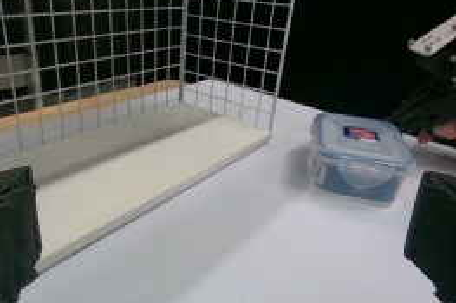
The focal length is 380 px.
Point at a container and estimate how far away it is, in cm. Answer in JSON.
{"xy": [359, 156], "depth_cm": 35.8}
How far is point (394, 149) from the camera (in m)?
0.373
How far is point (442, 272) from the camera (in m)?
0.080
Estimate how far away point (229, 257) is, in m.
0.294
